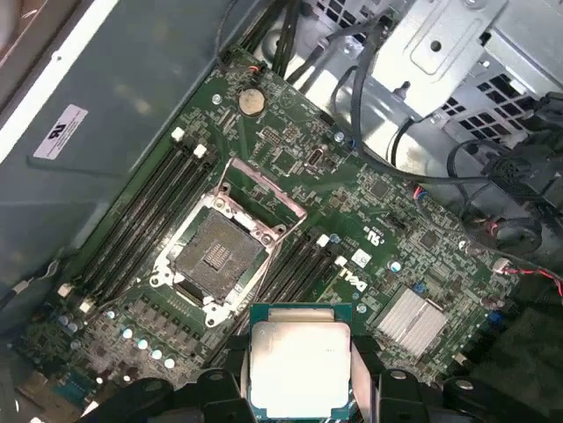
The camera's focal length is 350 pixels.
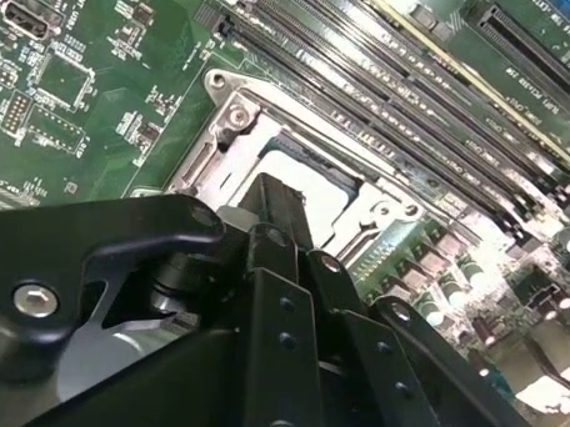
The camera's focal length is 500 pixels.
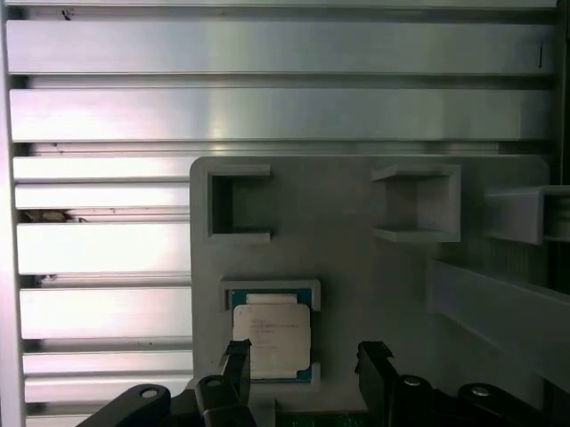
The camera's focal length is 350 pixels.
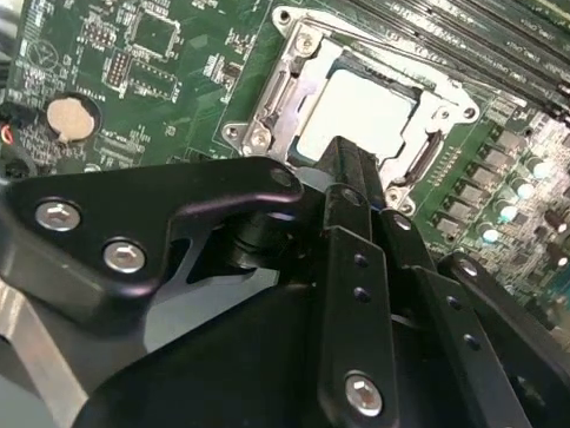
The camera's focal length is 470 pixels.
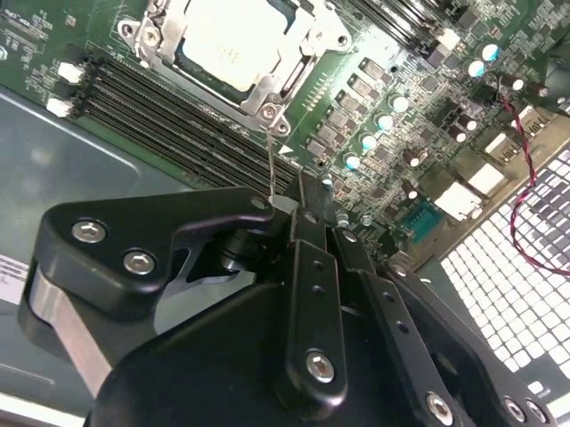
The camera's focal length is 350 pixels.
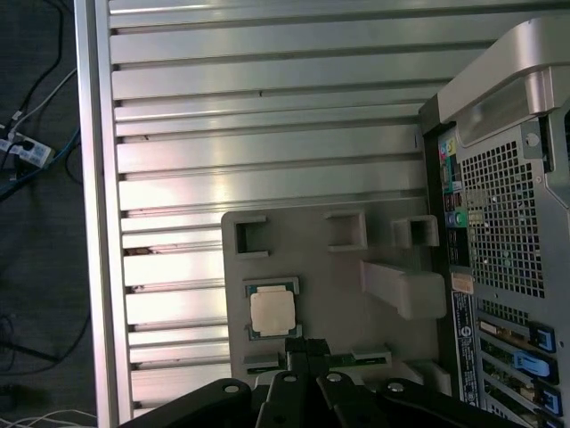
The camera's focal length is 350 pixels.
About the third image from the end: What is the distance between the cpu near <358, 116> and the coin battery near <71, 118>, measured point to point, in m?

0.126 m

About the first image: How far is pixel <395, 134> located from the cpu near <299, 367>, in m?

0.219 m

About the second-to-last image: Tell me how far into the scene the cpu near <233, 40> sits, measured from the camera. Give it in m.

0.175 m

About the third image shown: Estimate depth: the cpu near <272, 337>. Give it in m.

0.196 m

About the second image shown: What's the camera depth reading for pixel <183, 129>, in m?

0.183 m

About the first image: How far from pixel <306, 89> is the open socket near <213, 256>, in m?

0.158 m

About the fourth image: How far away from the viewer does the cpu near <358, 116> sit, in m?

0.203 m

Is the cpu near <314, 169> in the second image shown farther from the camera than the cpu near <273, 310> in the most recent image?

no

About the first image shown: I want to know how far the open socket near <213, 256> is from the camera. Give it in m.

0.279 m

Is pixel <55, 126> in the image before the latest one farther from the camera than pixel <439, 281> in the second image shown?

no

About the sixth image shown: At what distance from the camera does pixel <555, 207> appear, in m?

0.216 m

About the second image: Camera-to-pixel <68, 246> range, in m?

0.080 m

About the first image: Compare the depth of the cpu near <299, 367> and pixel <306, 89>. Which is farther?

pixel <306, 89>

